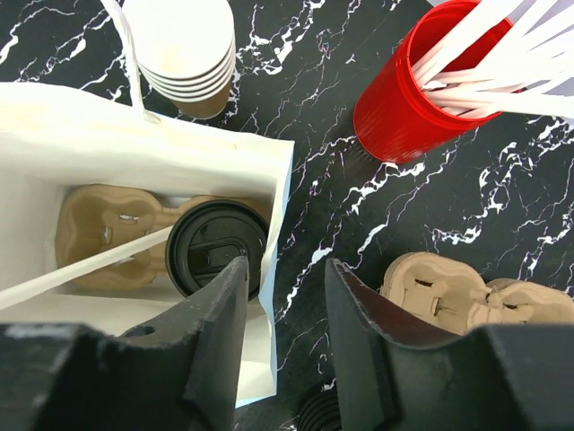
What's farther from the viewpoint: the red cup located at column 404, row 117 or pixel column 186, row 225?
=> the red cup located at column 404, row 117
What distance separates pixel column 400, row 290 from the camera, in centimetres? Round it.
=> 36 centimetres
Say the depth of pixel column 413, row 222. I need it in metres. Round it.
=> 0.43 metres
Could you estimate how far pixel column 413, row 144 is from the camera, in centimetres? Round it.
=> 36 centimetres
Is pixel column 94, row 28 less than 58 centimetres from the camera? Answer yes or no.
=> yes
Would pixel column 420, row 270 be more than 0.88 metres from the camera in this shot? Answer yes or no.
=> no
